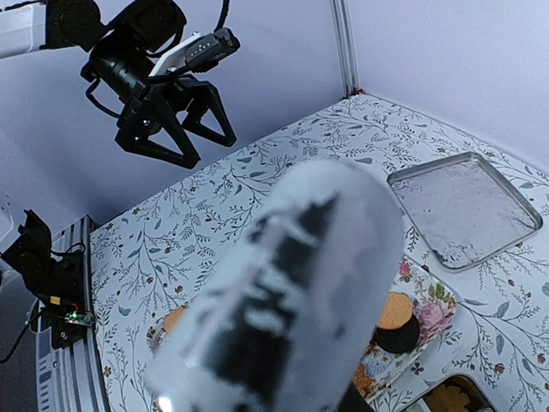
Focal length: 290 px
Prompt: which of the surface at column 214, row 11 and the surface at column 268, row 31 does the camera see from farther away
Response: surface at column 268, row 31

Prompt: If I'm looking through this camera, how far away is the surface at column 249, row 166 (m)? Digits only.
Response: 0.538

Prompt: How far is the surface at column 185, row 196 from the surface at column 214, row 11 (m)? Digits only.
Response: 0.368

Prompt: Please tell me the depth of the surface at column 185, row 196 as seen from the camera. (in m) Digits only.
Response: 0.516

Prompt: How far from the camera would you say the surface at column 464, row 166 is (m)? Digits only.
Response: 0.403

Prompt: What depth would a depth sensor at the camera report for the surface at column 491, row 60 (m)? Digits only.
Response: 0.365

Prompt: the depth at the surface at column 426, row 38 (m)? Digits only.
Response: 0.456

